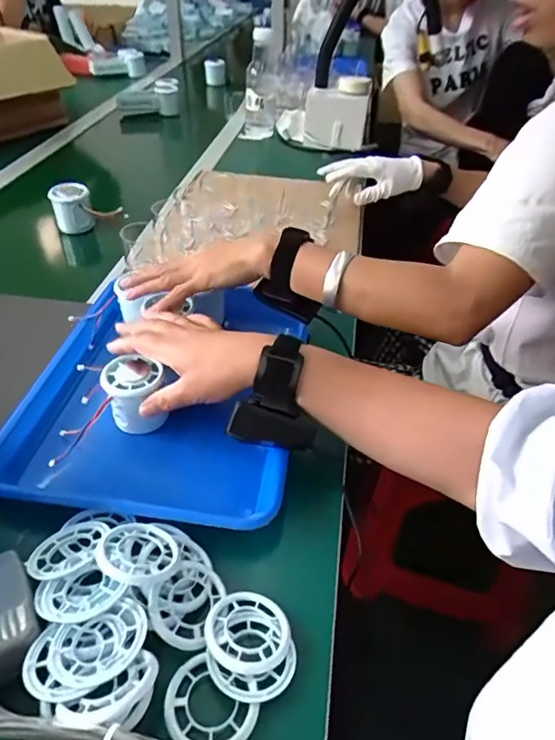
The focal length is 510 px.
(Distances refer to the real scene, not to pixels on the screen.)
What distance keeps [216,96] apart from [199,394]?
1.378 m

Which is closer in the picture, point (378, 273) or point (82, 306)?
point (378, 273)

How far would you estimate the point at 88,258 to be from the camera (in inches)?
33.29

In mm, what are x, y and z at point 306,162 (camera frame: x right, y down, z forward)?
(64, -461, 1143)

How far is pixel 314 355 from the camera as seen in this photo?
0.424m

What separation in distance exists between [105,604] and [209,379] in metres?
0.180

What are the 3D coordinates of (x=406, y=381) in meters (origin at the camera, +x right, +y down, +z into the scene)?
(0.106, 0.009, 0.423)

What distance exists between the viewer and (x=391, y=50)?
1316 millimetres

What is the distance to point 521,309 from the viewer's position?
2.101ft

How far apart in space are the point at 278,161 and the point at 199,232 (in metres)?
0.514

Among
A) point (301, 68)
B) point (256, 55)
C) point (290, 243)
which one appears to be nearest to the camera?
point (290, 243)

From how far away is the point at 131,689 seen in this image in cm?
28.9

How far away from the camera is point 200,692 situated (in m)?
0.330

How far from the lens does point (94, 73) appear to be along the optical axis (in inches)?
59.80

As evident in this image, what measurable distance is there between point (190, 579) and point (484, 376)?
551mm

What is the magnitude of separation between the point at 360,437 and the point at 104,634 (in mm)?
234

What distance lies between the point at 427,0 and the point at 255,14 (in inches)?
61.84

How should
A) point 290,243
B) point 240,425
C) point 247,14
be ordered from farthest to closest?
point 247,14
point 290,243
point 240,425

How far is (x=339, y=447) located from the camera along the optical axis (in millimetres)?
458

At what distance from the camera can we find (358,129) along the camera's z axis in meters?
1.111

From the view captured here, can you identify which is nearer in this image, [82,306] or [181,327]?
[181,327]

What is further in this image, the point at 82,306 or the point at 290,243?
the point at 82,306

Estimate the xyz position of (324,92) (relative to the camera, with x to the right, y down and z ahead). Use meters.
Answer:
(0.100, -0.592, 1.098)
